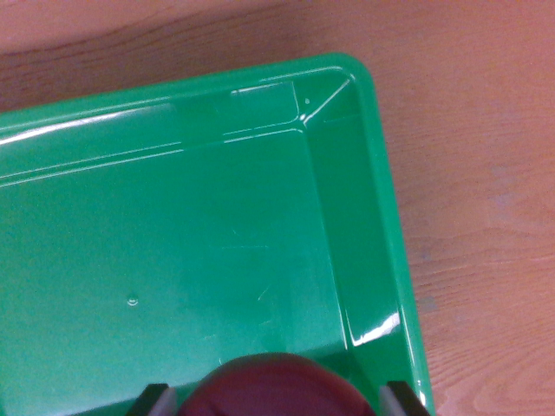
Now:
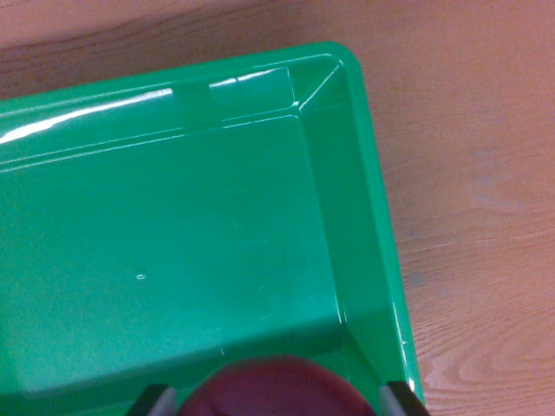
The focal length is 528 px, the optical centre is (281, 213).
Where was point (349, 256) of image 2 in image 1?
[358, 282]
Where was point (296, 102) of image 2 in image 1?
[300, 116]
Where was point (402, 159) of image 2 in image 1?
[414, 175]
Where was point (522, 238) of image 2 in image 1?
[541, 260]
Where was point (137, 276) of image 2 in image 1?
[129, 302]
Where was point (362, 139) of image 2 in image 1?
[374, 161]
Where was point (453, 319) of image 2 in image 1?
[467, 346]
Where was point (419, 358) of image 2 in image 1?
[431, 388]
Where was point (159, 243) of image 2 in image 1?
[153, 266]
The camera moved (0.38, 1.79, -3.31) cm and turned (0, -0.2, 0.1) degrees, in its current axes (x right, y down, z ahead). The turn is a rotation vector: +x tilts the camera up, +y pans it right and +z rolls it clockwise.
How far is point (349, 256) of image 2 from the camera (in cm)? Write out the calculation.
In image 1: (358, 282)
Lens distortion: small
With the camera's turn undone = (358, 282) rotated by (0, 0.2, -0.1) degrees = (360, 282)
Shift in y = 282 - 256 = 26 px
Pixels from centre = 282 - 213 = 69 px
Depth = (focal length * move down - pixels from centre * move ahead) / shift = (528 * 1.79 - 69 * (-3.31)) / 26 = (945.12 - (-228.39)) / 26 = 1173.51 / 26 = 45.1 cm
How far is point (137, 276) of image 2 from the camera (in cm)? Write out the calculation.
In image 1: (129, 302)
Lens distortion: small
With the camera's turn undone = (129, 302) rotated by (0, 0.2, -0.1) degrees = (131, 302)
Shift in y = 302 - 276 = 26 px
Pixels from centre = 302 - 213 = 89 px
Depth = (focal length * move down - pixels from centre * move ahead) / shift = (528 * 1.79 - 89 * (-3.31)) / 26 = (945.12 - (-294.59)) / 26 = 1239.71 / 26 = 47.7 cm
